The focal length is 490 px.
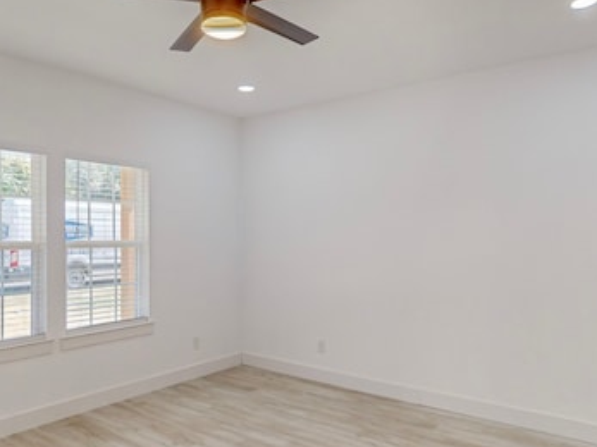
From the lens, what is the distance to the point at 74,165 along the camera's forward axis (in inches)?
154

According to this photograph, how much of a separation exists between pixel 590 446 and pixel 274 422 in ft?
7.20

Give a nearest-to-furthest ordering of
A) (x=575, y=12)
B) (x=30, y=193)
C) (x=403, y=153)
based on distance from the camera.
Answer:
(x=575, y=12) → (x=30, y=193) → (x=403, y=153)

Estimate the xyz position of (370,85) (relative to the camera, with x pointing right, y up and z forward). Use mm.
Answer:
(615, 1200, 4361)

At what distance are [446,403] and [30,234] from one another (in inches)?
141

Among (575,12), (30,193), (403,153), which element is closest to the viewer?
(575,12)

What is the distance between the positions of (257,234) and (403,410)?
2.31 metres

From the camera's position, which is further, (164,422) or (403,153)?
(403,153)

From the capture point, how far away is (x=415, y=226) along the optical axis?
4.32m

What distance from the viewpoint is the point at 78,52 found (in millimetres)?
3428

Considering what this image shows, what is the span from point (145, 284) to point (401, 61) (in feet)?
9.56

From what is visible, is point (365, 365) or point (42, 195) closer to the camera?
point (42, 195)

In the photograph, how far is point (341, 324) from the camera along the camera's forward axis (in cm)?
472

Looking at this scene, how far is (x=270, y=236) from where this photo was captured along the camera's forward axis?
5236mm

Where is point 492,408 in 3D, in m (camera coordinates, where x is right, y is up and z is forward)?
(1.50, -1.44, 3.89)

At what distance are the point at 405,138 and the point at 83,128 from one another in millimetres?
2731

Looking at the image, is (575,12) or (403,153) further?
(403,153)

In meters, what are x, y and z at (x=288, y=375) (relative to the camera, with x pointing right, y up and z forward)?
(-0.12, -1.58, 5.03)

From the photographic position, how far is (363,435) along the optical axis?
354cm

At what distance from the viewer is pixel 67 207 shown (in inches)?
152

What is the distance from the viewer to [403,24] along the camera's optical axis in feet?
10.3

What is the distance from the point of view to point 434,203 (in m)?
4.23

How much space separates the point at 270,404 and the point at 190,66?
285 centimetres
